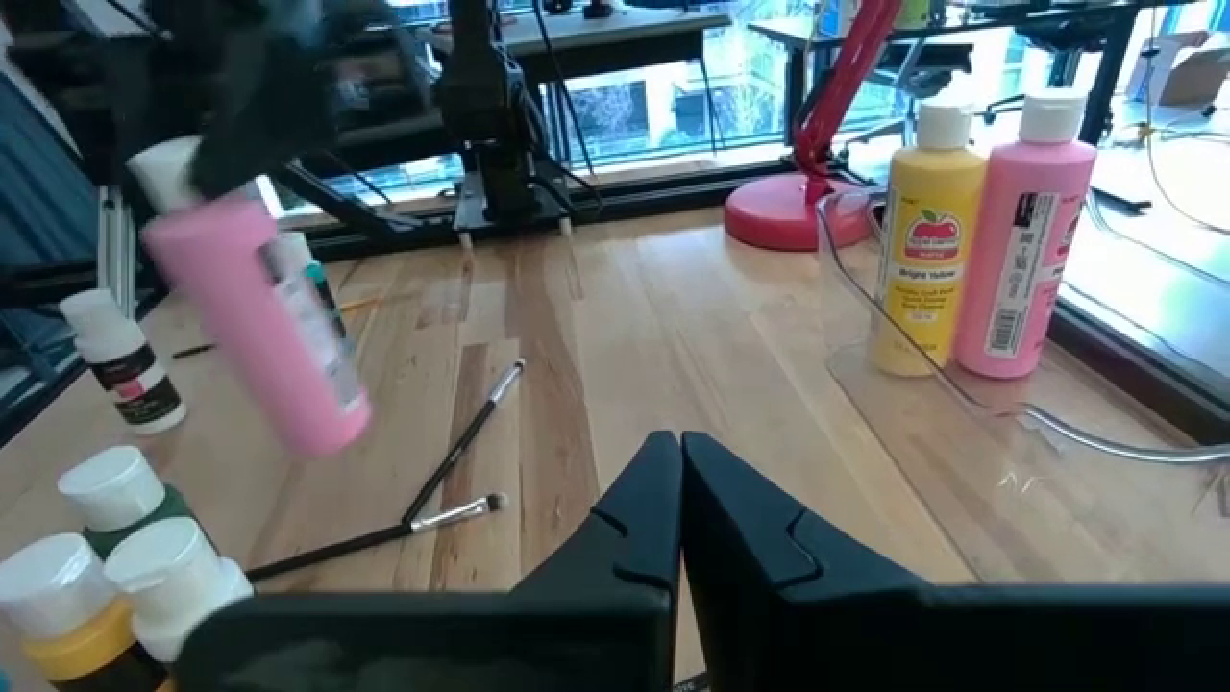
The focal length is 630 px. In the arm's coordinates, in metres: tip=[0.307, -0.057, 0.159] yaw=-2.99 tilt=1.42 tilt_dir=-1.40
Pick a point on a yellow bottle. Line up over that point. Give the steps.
Yellow bottle: pixel (927, 241)
Spot straight below the gripper: below the picture
Gap right in the picture: about 0.151 m
Gap up in the picture: about 0.249 m
Picture right, in the arm's axes = (cos(yaw), sin(yaw)) = (cos(-2.99), sin(-2.99)) = (-0.989, -0.151)
Picture up, in the arm's axes = (-sin(yaw), cos(yaw)) = (0.151, -0.989)
Move = gap right * picture right + gap up * picture up = 0.151 * (-0.989, -0.151) + 0.249 * (0.151, -0.989) = (-0.112, -0.269) m
New position = tip + move = (0.307, -0.057) + (-0.112, -0.269) = (0.195, -0.326) m
Length of the move = sqrt((-0.112)^2 + (-0.269)^2) = 0.291 m
Already lined up (within 0.02 m)? 0.291 >= 0.02, so no
